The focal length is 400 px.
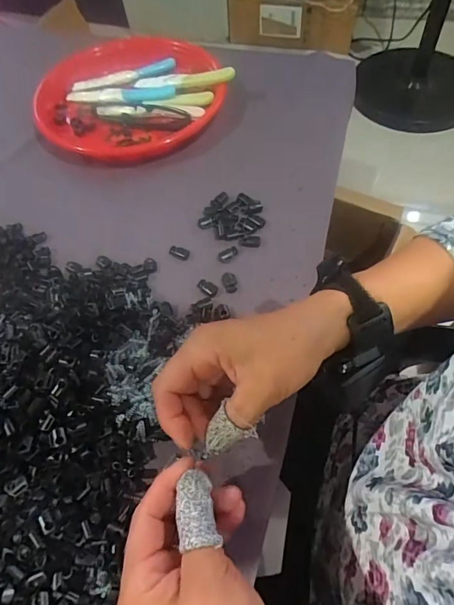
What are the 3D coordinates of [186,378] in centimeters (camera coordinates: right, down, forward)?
(-2.6, 4.9, 25.9)

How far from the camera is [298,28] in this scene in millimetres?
1609

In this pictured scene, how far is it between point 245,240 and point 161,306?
0.12 meters

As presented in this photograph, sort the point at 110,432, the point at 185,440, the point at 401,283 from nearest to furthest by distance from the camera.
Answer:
the point at 185,440 < the point at 401,283 < the point at 110,432

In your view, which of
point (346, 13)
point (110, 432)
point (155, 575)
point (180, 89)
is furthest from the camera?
point (346, 13)

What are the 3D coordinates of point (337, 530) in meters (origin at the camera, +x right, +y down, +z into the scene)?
(0.097, 0.198, 0.347)

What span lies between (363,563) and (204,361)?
18.2cm

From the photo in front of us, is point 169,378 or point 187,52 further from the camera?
point 187,52

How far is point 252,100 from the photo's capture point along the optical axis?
0.58 meters

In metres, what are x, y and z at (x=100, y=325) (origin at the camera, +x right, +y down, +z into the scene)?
(-0.110, 0.020, 0.348)

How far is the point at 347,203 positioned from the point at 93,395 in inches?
26.68

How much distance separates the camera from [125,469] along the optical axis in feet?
1.02

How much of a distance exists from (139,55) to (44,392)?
0.53 metres

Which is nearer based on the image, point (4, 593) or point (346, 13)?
point (4, 593)

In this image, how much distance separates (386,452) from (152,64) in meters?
0.62

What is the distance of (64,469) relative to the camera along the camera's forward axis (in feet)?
1.00

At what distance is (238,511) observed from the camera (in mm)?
261

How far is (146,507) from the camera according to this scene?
24.1cm

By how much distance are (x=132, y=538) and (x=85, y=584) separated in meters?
0.08

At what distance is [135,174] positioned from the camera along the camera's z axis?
51.6 centimetres

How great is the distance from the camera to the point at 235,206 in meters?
0.45

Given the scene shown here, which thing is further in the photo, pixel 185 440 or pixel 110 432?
pixel 110 432

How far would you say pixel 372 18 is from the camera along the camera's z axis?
179.8 cm
